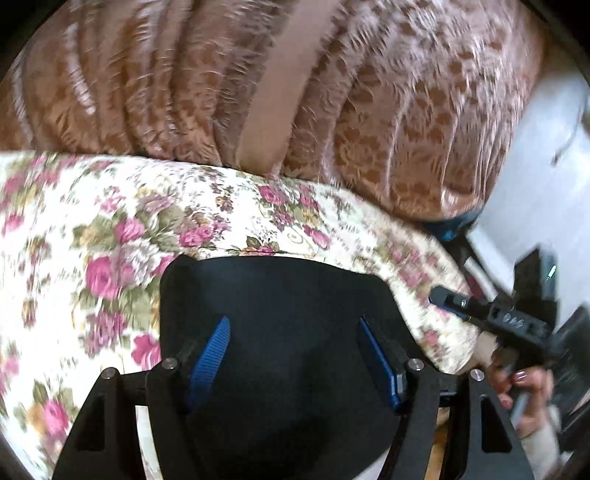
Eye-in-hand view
Tell me the distance from the viewpoint to point (215,168). I need it in mm. A rough figure will do. Just the number. 454
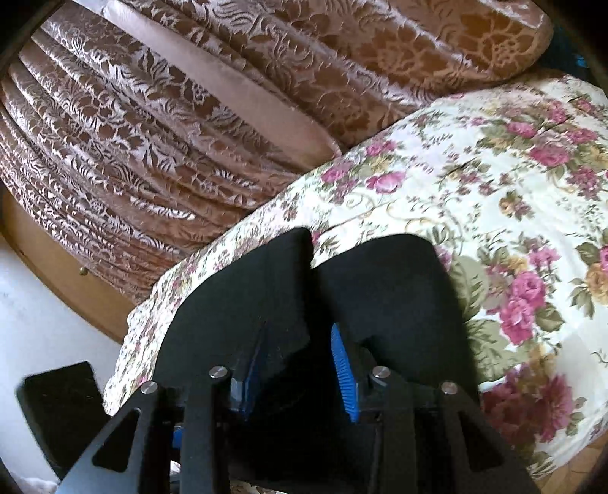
Tell me the distance from the viewpoint to point (169,136). I need it in mm. A rough figure will do. Just the number. 464
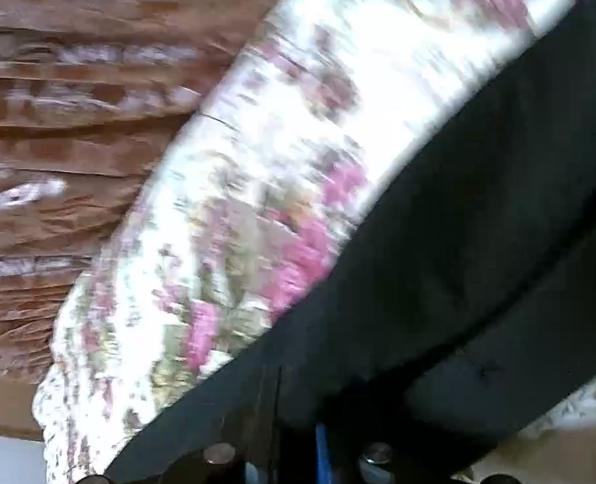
Tell me the distance from the viewpoint to point (155,353). I need it in mm. A rough figure will do. Just the number. 331
